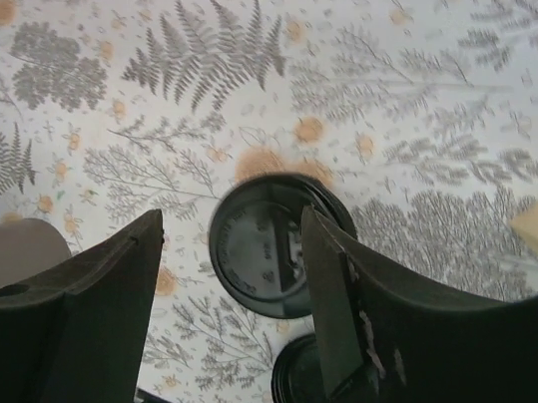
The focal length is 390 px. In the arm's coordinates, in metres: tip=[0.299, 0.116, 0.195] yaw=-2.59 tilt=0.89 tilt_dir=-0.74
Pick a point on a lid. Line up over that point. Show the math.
Lid: at (256, 227)
Spot straight below the gripper: (278, 198)
Gap right in the picture ≈ -0.014 m
Gap up in the picture ≈ -0.019 m
Picture right, in the arm's axes = (cos(yaw), sin(yaw)) = (cos(-2.59), sin(-2.59)) = (-0.852, -0.524)
Picture up, in the arm's axes = (-sin(yaw), cos(yaw)) = (0.524, -0.852)
Move = gap right × picture right + gap up × picture up = -0.014 × (-0.852, -0.524) + (-0.019) × (0.524, -0.852) = (0.002, 0.024) m
Goal = tip + move = (0.299, 0.116) + (0.002, 0.024) = (0.301, 0.140) m
Distance to move = √(0.002² + 0.024²) = 0.024 m
Lined up before moving (within 0.02 m)? 0.024 ≥ 0.02, so no
